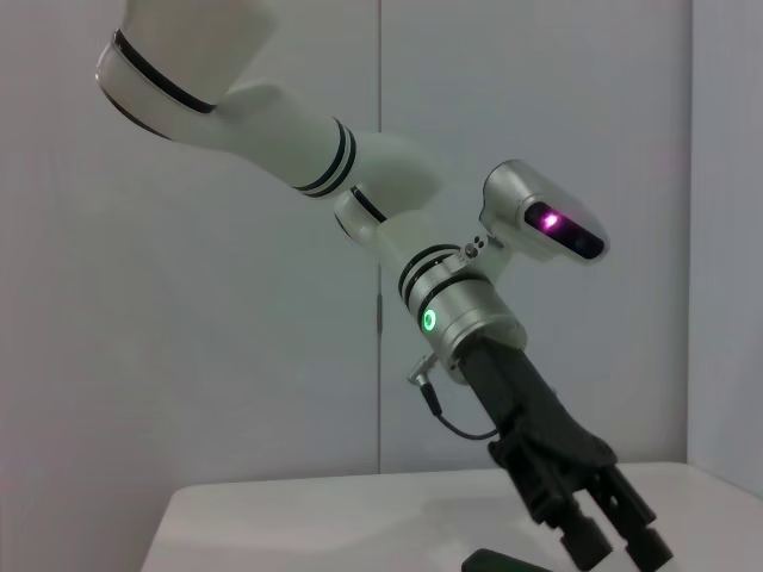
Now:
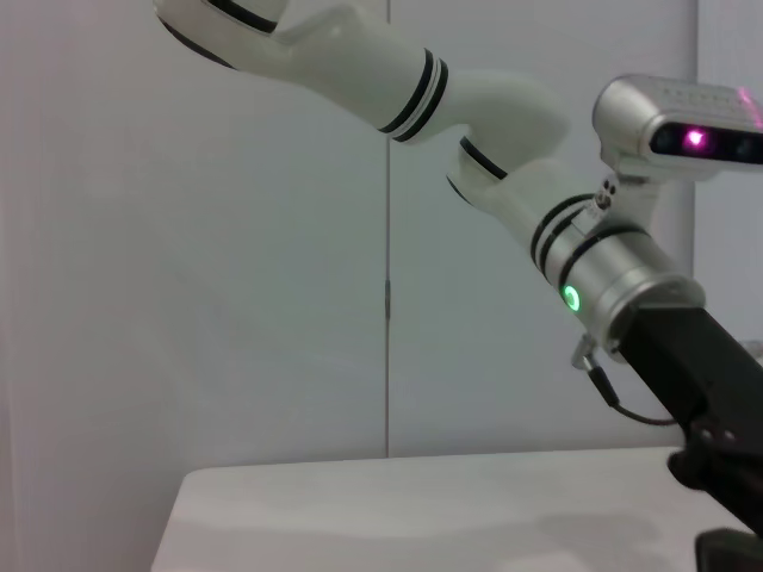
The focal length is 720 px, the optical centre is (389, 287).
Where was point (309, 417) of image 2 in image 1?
[299, 433]
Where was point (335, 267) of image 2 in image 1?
[326, 282]
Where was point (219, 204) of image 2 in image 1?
[209, 218]
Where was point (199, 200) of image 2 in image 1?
[189, 215]
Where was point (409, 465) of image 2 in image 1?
[400, 482]
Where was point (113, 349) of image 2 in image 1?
[102, 364]
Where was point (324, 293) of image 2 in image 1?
[315, 308]
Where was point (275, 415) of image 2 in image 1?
[265, 431]
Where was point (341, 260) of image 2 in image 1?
[332, 275]
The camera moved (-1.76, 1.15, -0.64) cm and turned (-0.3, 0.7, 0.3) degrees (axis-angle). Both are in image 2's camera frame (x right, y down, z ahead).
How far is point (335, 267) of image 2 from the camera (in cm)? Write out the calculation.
Same point in image 1: (326, 282)
Lens distortion: small
Without the rotation = (326, 282) rotated by (0.3, -0.7, -0.3) degrees = (317, 279)
Parallax in x = 317 - 335 = -18 px
Pixels from centre = 317 - 389 = -72 px
Depth = (focal length * move right - pixels from centre * move ahead) / parallax = (720 * (-1.76) - (-72) * (-0.64)) / (-18) = (-1267.2 - 46.08) / (-18) = -1313.28 / (-18) = 73.0 cm
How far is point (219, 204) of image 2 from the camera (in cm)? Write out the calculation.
Same point in image 1: (209, 218)
Lens distortion: small
Without the rotation = (209, 218) rotated by (0.3, -0.7, -0.3) degrees = (199, 215)
Parallax in x = 199 - 219 = -20 px
Pixels from centre = 199 - 389 = -190 px
Depth = (focal length * move right - pixels from centre * move ahead) / parallax = (720 * (-1.76) - (-190) * (-0.64)) / (-20) = (-1267.2 - 121.6) / (-20) = -1388.8 / (-20) = 69.4 cm
